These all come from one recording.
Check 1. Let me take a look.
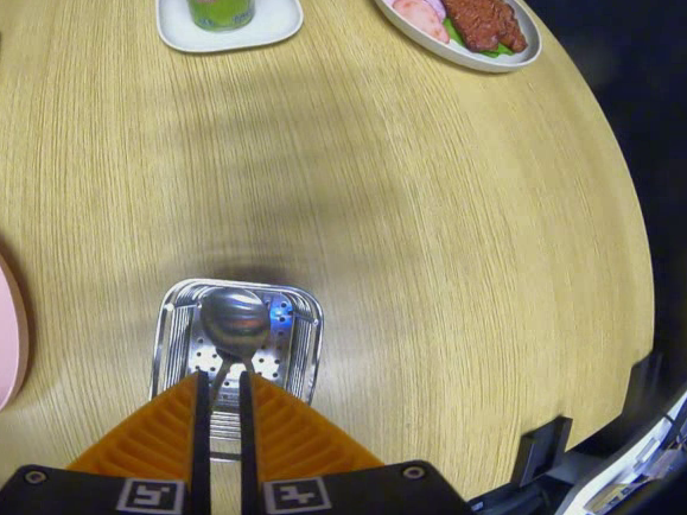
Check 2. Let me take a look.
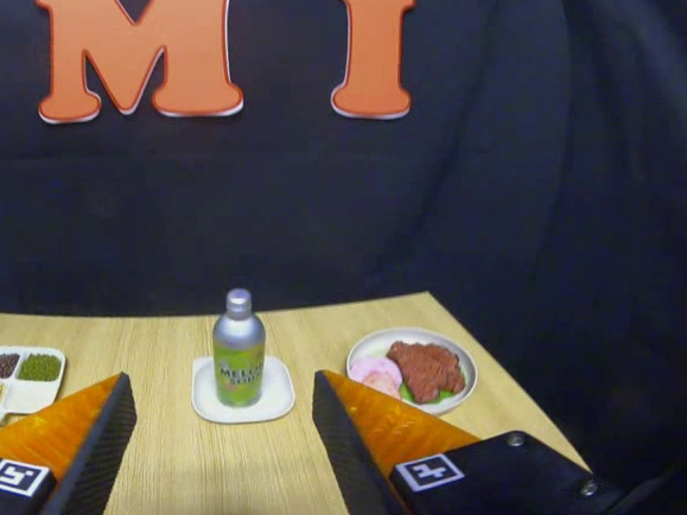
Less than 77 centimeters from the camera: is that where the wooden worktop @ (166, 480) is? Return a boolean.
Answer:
true
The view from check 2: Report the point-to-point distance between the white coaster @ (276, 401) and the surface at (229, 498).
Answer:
17.2 centimeters
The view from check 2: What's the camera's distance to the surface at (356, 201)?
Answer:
70.7 centimeters
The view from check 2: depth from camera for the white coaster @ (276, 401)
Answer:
48.3 centimeters
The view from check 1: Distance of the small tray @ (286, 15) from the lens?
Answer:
29.2 centimeters
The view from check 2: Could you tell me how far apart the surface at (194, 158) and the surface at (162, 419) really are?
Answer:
46.8 centimeters
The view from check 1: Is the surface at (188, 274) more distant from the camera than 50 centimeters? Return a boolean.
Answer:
false
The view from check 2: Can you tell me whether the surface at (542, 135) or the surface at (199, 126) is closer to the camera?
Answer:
the surface at (199, 126)
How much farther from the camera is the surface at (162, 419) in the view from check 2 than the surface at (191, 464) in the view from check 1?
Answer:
34.3 centimeters
